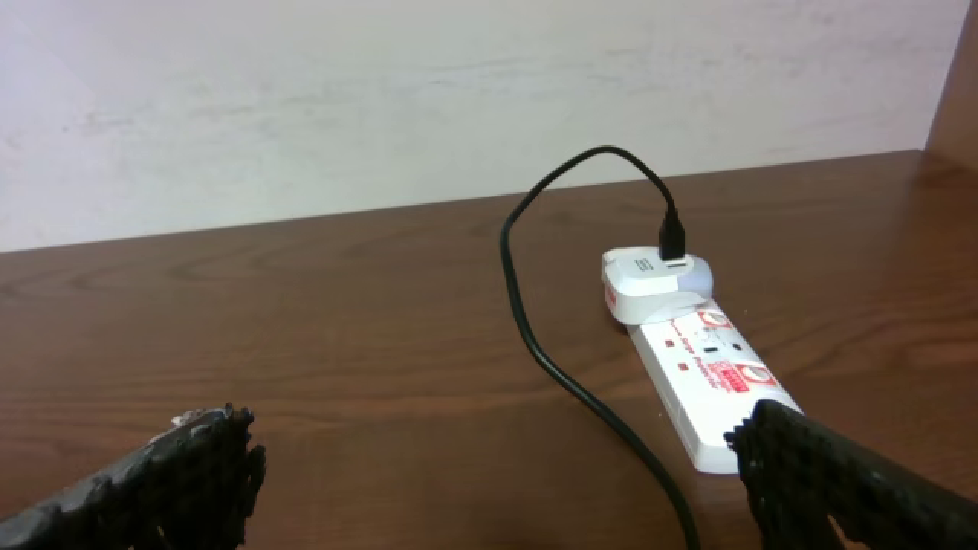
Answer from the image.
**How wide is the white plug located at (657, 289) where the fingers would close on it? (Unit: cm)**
around 7.0 centimetres

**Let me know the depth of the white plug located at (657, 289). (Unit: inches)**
around 13.2 inches

